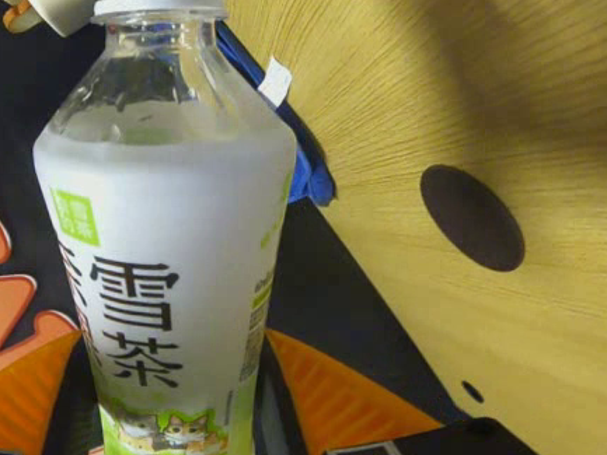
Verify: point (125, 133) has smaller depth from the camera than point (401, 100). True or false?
true
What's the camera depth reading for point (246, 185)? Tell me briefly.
Point (246, 185) sits 82 mm from the camera.
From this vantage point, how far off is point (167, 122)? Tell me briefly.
By my estimate, point (167, 122) is 76 mm from the camera.
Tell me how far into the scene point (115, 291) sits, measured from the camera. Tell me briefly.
The distance from the camera to point (115, 291) is 86 mm.
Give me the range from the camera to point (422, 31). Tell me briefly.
The camera is separated from point (422, 31) by 192 mm.
